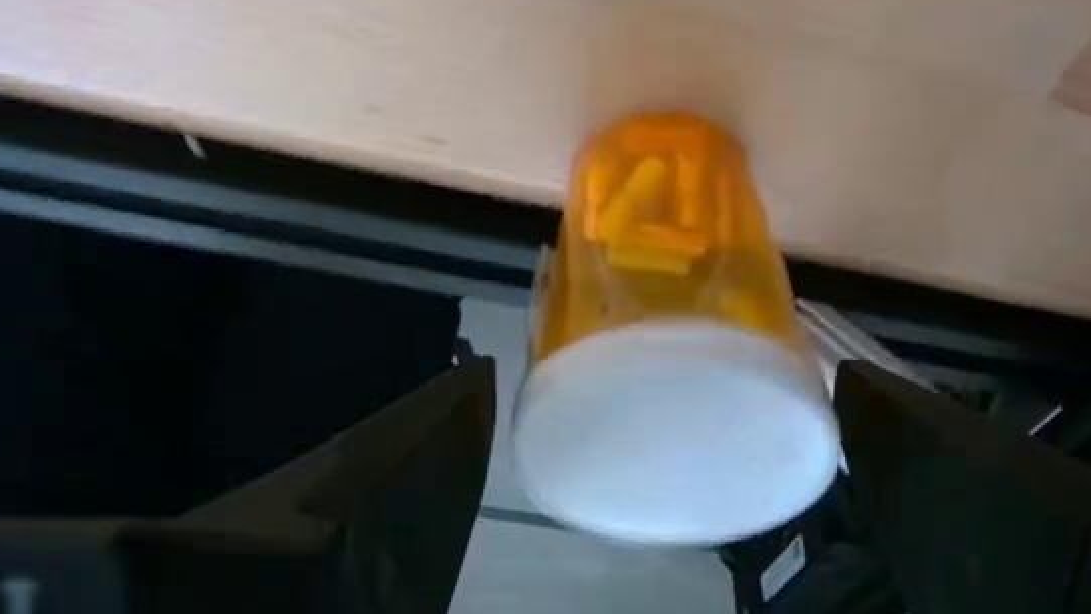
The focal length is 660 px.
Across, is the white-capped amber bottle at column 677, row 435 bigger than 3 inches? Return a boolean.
False
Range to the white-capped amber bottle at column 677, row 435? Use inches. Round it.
4 inches.
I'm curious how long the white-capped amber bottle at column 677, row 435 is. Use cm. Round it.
8 centimeters.
